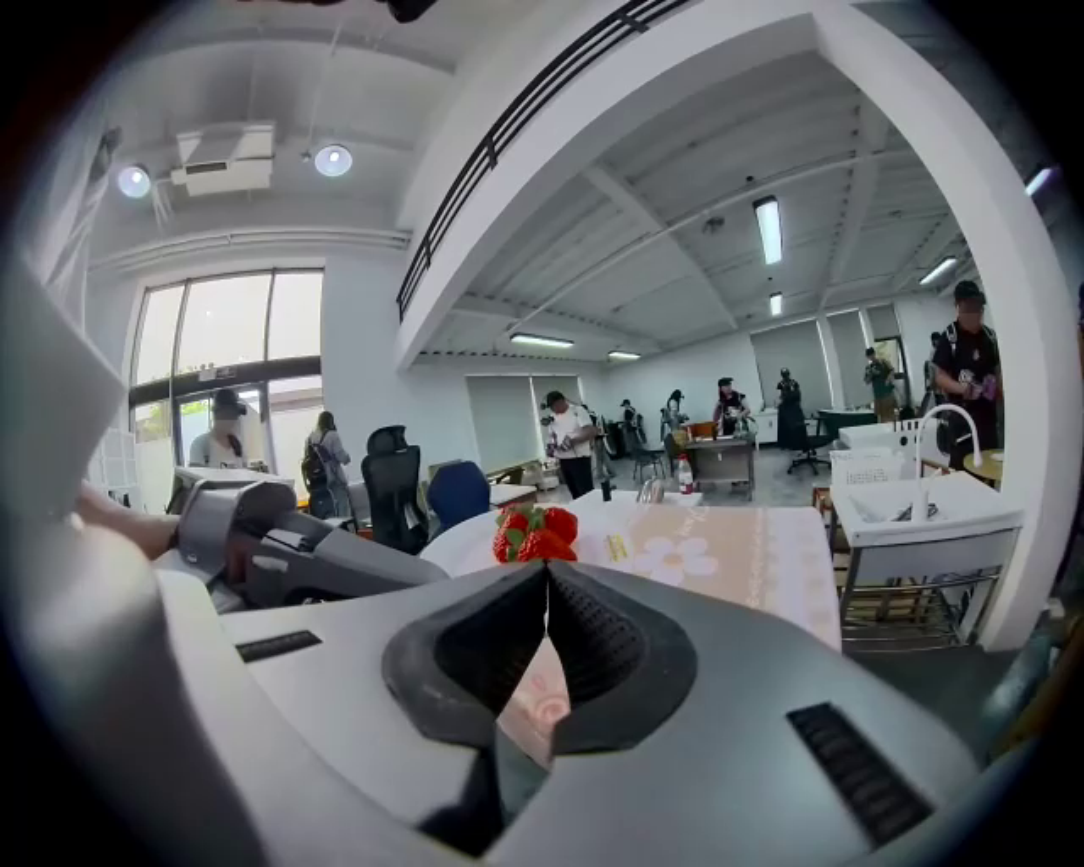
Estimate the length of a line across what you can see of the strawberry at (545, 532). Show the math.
True size ≈ 5.6 cm
Opposite edges: (494, 534), (576, 532)
Size in pixels = sqrt((576 - 494)^2 + (534 - 532)^2) = 82 px
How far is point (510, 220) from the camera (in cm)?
141.1
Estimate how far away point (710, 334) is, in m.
4.53
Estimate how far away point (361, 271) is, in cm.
339.2
